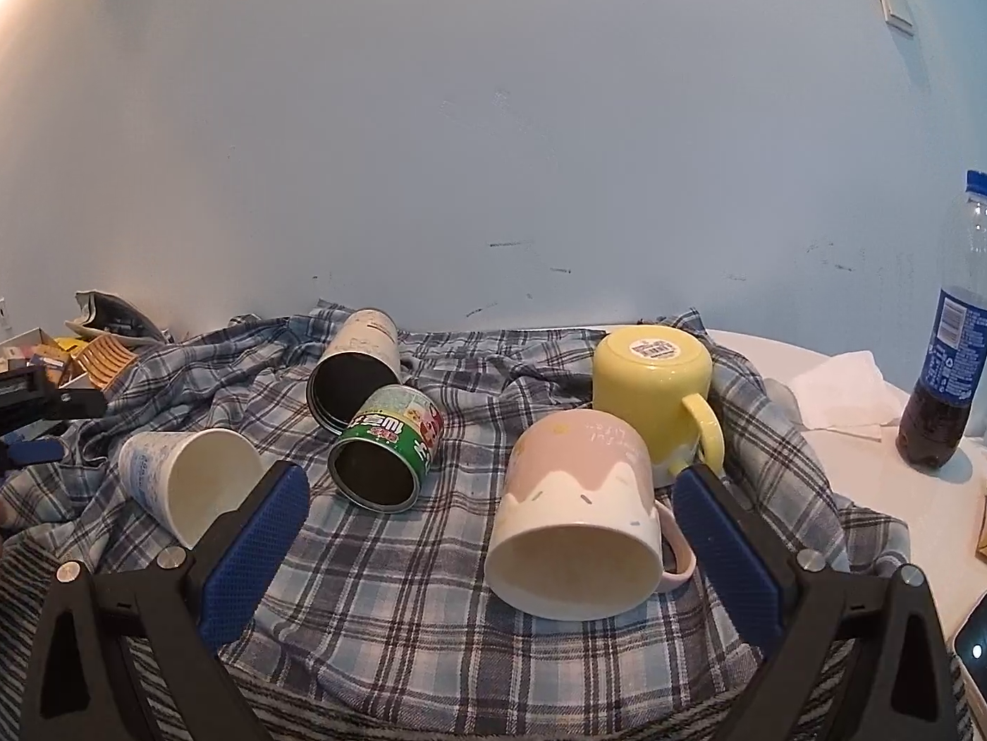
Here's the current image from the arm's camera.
Hooking the yellow mug and towing it rightward across the picture would take it which way, toward the centre or away from the centre?
=> away from the centre
With sorted(objs, key=lambda o: o.x), would the yellow mug appear before or after a detection at the image's centre column?
=> after
